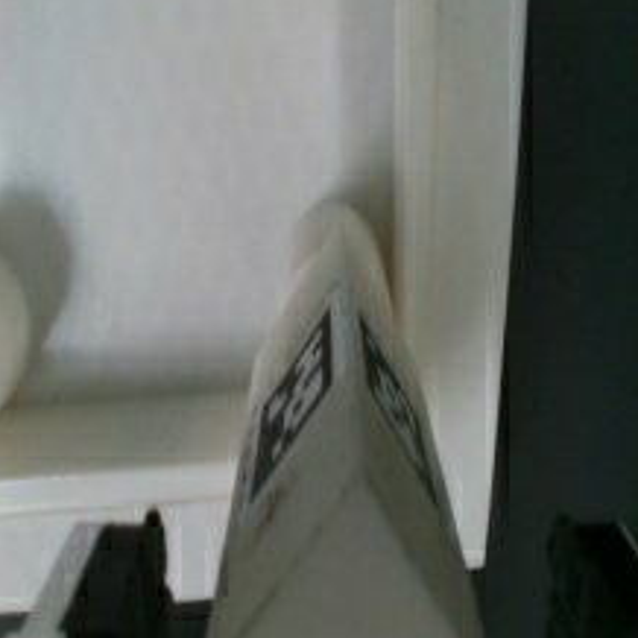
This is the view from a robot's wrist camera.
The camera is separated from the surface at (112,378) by 0.153 m.
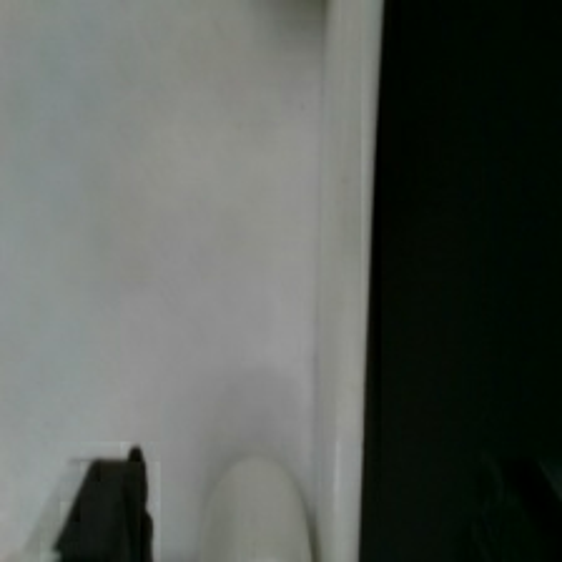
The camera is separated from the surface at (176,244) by 0.109 m.
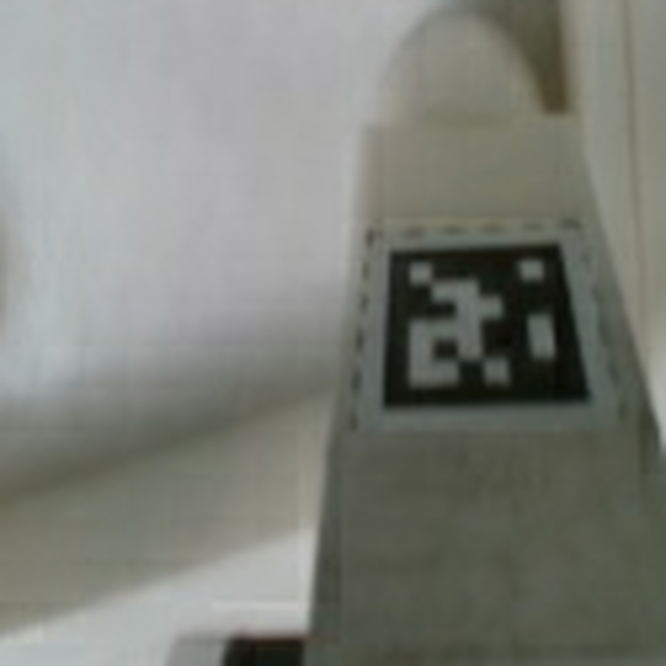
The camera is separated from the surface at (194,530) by 0.145 m.
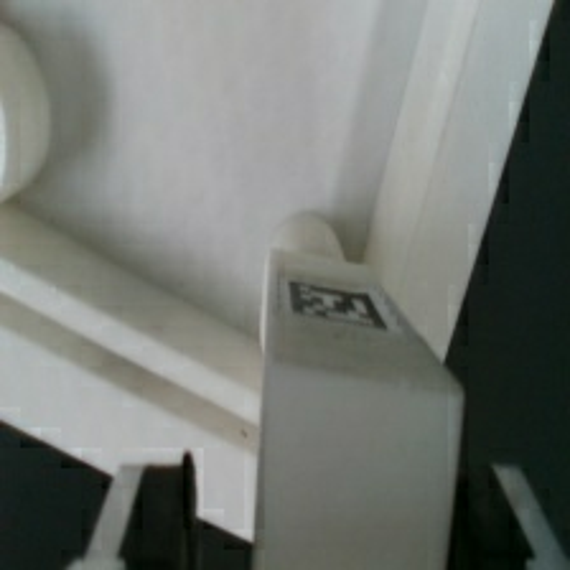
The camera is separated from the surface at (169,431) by 0.138 m.
